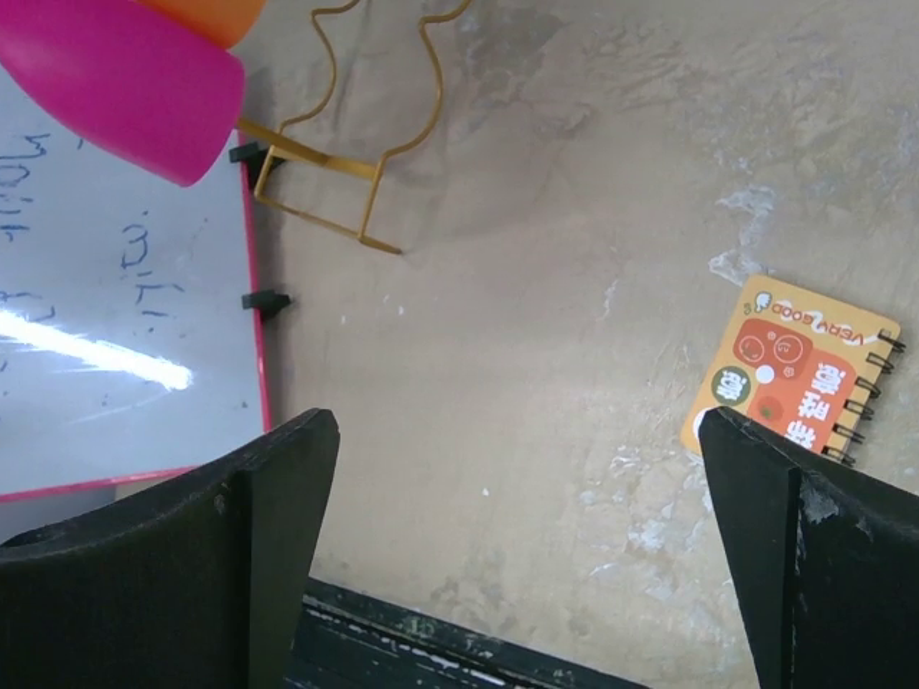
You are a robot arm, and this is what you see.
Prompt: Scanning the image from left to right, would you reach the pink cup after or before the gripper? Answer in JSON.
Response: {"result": "before"}

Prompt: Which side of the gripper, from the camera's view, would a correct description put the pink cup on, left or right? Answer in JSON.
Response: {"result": "left"}

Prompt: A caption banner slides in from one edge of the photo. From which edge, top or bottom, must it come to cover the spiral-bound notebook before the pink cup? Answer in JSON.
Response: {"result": "bottom"}

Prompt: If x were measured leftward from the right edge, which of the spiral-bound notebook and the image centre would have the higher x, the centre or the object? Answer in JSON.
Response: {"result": "the centre"}

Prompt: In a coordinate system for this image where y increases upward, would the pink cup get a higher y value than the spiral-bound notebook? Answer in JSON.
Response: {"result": "yes"}

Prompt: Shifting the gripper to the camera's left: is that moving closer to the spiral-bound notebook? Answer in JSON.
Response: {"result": "no"}

